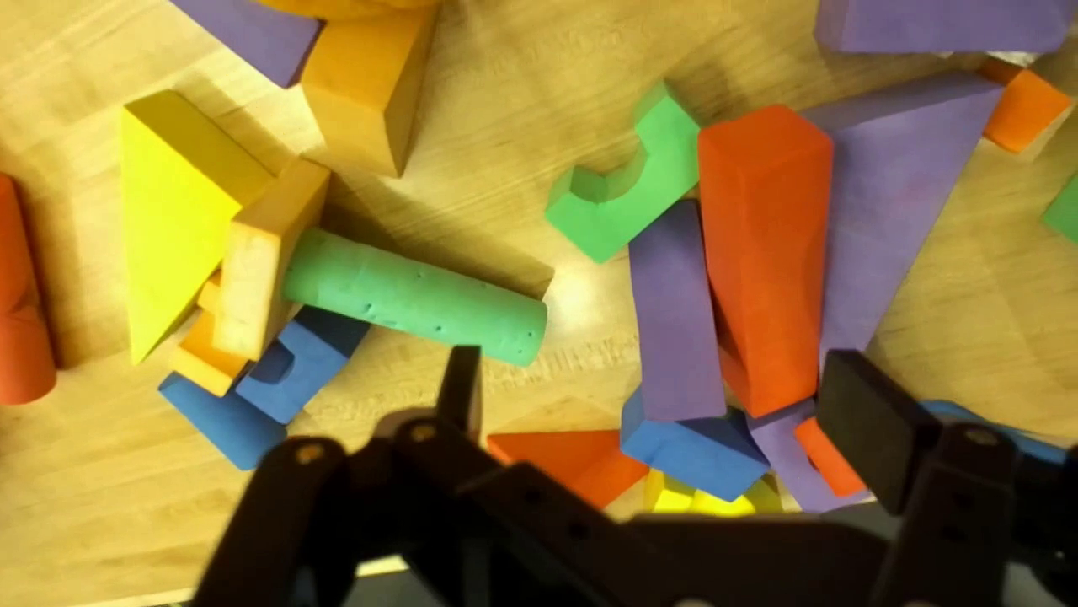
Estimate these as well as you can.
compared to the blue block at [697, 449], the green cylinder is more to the left in this shot.
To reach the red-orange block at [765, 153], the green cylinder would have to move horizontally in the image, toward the right.
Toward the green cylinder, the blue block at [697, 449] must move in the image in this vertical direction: up.
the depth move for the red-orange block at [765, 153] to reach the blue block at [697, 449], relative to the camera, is farther
